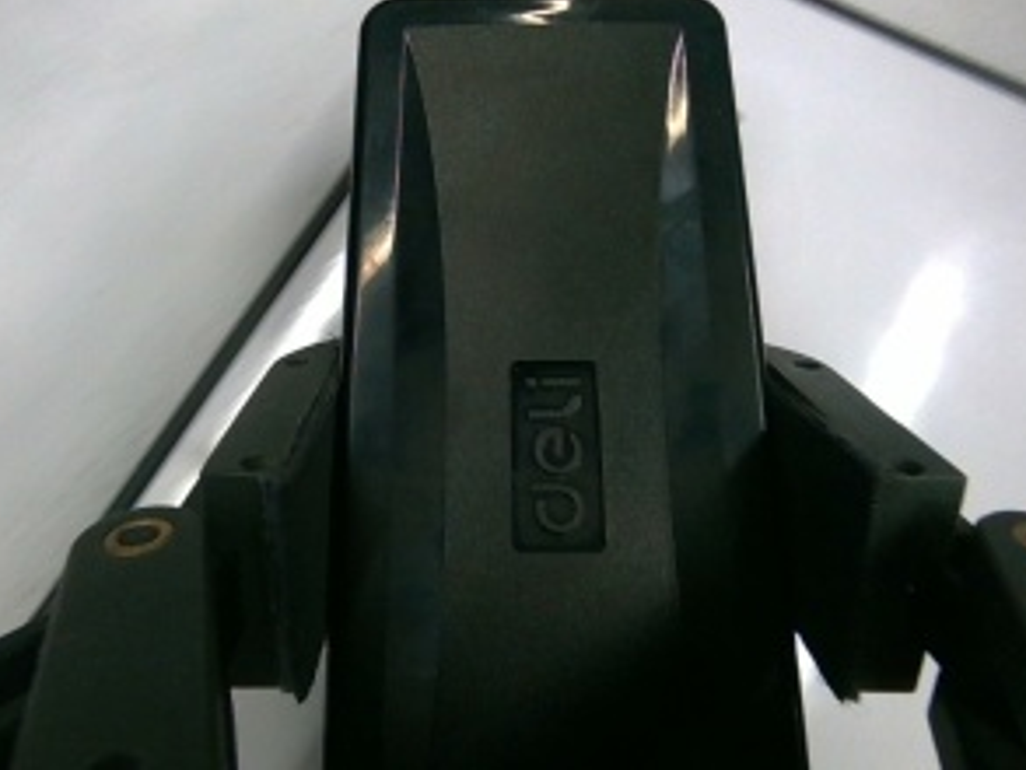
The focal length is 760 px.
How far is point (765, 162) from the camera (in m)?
0.14
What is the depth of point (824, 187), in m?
0.14
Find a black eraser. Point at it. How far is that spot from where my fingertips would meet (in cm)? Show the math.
Where the fingertips would meet: pixel (541, 400), depth ≈ 11.4 cm
Black eraser: pixel (548, 365), depth ≈ 8.1 cm
Forward = object depth − fingertip depth = 8.1 − 11.4 = -3.3 cm
Right of the fingertips ≈ -0.2 cm
Down from the fingertips ≈ -0.6 cm
Straight-line distance = √(forward² + right² + down²) = √((-3.3)² + (-0.2)² + (-0.6)²) = 3.4 cm
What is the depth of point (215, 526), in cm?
6.6
